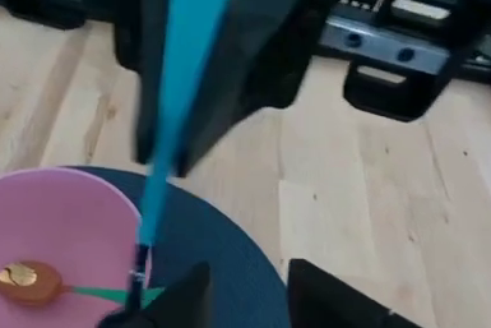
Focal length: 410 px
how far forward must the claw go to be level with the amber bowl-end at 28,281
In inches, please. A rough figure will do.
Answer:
7 in
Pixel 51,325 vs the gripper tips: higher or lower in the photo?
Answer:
lower
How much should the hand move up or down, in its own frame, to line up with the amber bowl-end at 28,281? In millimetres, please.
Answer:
down 109 mm
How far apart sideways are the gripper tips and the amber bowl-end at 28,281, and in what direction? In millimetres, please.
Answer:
left 148 mm
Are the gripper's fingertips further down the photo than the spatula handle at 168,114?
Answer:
yes
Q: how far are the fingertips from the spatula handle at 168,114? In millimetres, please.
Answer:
47 mm
